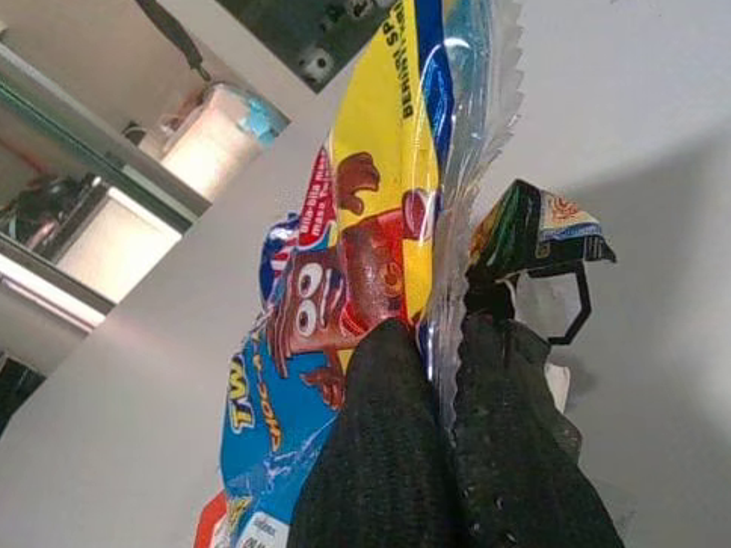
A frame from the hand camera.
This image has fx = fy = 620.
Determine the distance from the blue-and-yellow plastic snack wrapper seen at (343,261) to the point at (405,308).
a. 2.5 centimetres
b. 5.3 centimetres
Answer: a. 2.5 centimetres
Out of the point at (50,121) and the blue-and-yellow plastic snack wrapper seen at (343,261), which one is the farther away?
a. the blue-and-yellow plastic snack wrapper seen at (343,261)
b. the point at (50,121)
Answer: b. the point at (50,121)
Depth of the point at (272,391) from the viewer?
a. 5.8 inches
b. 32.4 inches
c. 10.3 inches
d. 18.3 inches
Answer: a. 5.8 inches
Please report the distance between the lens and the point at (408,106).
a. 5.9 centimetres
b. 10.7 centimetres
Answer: b. 10.7 centimetres
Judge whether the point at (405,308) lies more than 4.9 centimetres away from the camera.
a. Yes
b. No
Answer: a. Yes
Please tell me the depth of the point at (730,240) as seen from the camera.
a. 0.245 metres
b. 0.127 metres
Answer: b. 0.127 metres
